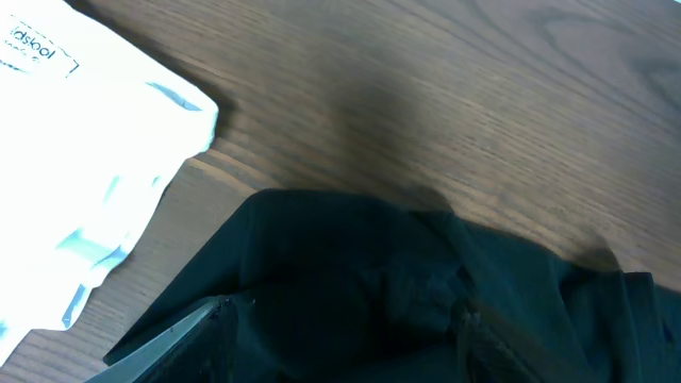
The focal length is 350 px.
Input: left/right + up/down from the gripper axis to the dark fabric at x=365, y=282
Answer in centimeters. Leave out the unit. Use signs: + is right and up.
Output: [1.5, -7.8]
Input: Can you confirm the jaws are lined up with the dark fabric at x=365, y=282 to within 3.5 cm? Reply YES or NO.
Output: NO.
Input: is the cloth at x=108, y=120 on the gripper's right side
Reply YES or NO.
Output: NO.
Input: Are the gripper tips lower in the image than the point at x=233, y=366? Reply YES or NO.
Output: NO.
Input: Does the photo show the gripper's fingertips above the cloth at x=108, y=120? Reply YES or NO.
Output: NO.
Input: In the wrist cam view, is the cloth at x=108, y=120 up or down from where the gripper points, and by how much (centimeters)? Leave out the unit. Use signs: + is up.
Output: 2.3
